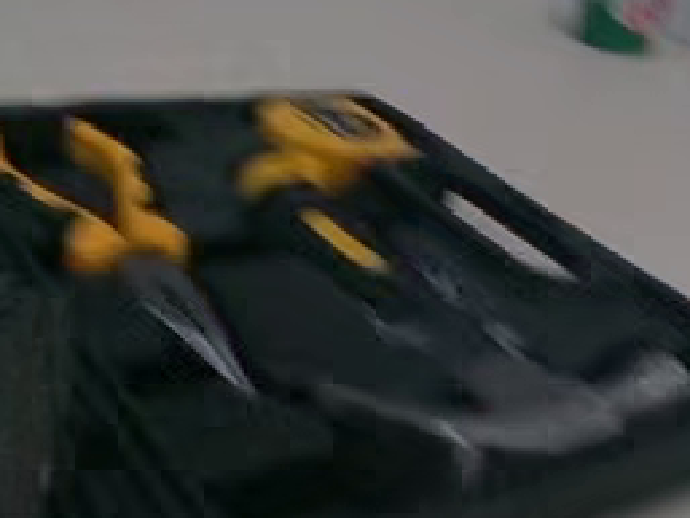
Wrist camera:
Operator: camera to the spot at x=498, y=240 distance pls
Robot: Looks like 370 mm.
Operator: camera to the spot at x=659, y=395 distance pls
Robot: Looks like 288 mm.
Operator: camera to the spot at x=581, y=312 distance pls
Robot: Looks like 319 mm.
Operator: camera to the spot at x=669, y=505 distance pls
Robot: Looks like 264 mm.
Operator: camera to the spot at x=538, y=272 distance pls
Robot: Looks like 332 mm.
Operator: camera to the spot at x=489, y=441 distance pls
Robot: Looks like 250 mm.
